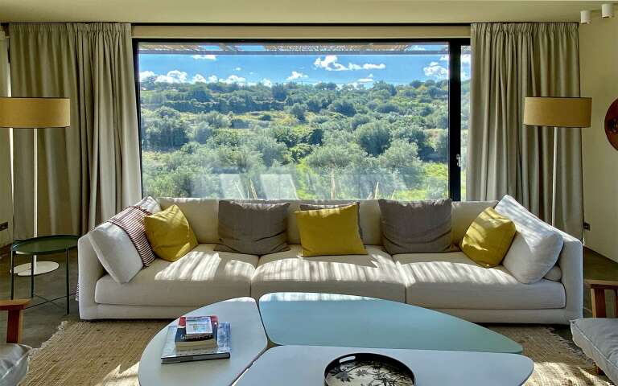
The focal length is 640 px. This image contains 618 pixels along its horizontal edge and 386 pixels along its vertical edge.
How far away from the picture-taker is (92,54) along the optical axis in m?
6.39

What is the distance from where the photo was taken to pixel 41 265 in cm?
567

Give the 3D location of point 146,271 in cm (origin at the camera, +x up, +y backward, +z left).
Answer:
(-52, -429, 109)

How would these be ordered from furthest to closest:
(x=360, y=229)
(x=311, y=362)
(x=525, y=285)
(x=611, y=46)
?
(x=611, y=46) > (x=360, y=229) > (x=525, y=285) > (x=311, y=362)

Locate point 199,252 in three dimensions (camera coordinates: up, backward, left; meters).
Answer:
(-0.43, -4.71, 0.80)

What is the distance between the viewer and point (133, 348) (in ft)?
12.6

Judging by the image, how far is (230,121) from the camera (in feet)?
21.7

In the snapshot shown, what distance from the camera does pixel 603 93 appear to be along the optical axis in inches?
236

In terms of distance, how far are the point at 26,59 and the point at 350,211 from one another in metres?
3.82

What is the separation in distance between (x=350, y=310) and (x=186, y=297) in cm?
123

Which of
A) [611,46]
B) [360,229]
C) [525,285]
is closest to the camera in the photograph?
[525,285]

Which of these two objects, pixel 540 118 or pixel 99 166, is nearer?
pixel 540 118

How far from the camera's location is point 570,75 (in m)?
6.36

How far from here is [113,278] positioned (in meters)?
4.18

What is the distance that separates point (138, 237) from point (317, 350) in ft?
6.42

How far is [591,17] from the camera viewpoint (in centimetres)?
574

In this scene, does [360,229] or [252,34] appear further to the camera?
[252,34]

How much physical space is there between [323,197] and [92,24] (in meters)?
2.87

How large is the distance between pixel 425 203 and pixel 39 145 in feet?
13.0

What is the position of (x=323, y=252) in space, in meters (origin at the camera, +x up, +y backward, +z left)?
(-0.43, -4.62, -0.11)

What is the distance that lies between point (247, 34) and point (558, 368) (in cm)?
431

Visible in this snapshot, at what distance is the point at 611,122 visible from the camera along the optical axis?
18.9ft
